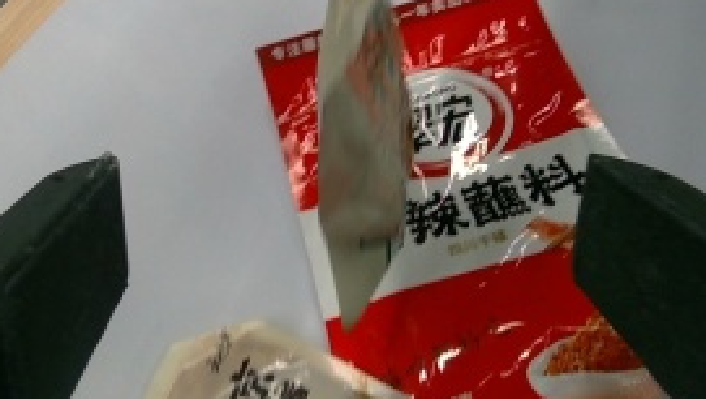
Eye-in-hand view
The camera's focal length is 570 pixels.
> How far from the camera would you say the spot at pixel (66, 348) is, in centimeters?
7.4cm
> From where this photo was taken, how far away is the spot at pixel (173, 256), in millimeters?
289mm
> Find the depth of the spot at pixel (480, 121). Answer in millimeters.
299mm
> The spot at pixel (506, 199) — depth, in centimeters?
27.4cm
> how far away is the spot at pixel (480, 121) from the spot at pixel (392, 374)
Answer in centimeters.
13.6cm
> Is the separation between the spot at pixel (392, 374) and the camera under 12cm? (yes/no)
No
